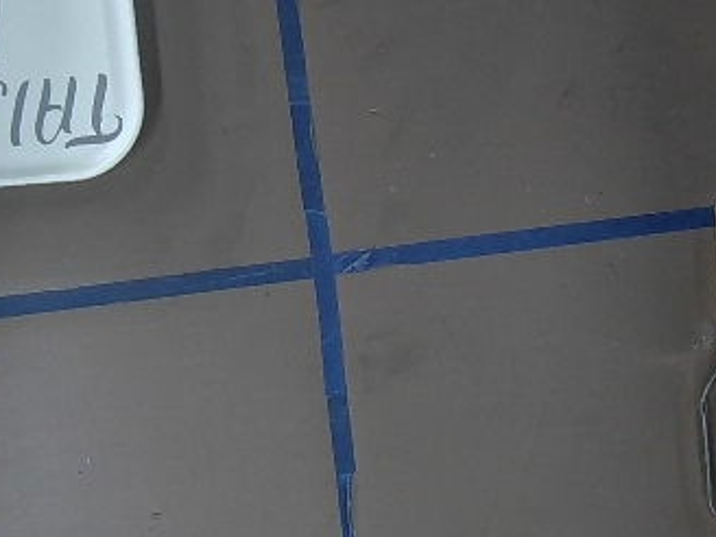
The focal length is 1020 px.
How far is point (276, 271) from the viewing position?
47.6cm

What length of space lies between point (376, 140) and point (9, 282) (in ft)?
0.599

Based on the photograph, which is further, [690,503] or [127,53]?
[690,503]

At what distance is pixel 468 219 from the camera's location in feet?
1.575

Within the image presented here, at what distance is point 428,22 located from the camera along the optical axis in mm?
472

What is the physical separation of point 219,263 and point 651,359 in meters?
0.211

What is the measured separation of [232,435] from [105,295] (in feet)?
0.292

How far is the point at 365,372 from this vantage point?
1.583 ft

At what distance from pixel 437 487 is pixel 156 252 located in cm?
17.6

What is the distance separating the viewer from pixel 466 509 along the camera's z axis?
0.491 m

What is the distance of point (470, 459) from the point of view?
0.489m

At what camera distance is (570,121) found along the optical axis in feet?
1.574

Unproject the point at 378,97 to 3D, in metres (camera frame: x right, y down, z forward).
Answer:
(0.009, -0.079, 0.473)

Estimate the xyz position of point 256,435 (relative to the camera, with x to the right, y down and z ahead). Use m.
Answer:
(-0.048, 0.080, 0.481)

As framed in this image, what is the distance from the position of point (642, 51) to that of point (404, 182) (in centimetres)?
12.6

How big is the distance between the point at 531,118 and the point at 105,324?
0.221m

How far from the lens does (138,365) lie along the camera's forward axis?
474 millimetres

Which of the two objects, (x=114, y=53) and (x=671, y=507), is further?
(x=671, y=507)

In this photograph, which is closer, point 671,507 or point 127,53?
point 127,53

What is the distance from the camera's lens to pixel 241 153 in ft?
1.545

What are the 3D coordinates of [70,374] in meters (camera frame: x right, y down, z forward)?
(-0.135, 0.050, 0.472)
